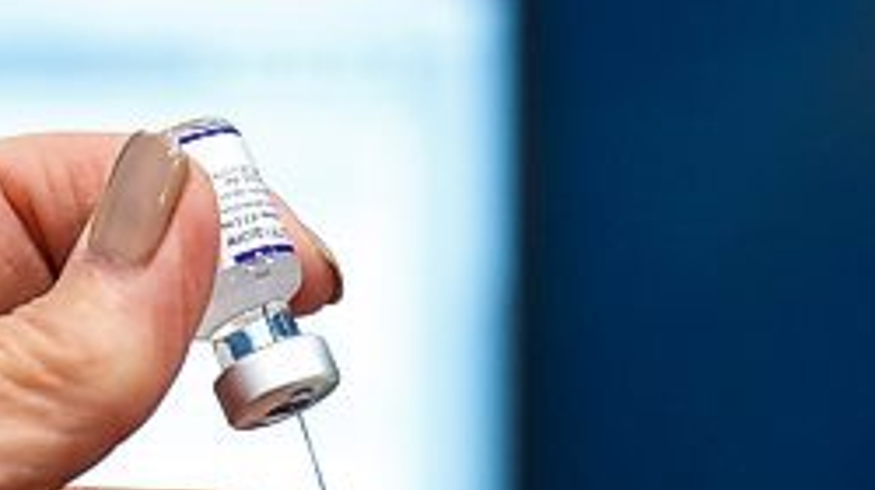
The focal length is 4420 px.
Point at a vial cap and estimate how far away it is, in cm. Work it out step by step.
Pixel: (278, 383)
Edge pixels: (222, 407), (330, 355)
Size in pixels = sqrt((330 - 222)**2 + (407 - 355)**2) = 120 px
True size ~ 1.3 cm
Distance from the camera = focal length * true size / size in pixels = 4420 * 1.3 / 120 = 47.9 cm
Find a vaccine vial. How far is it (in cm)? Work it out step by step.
Pixel: (253, 292)
Edge pixels: (218, 120), (281, 418)
Size in pixels = sqrt((281 - 218)**2 + (418 - 120)**2) = 305 px
True size ~ 3.2 cm
Distance from the camera = focal length * true size / size in pixels = 4420 * 3.2 / 305 = 46.4 cm
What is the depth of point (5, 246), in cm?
50.7
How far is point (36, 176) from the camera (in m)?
0.503
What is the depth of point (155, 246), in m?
0.457
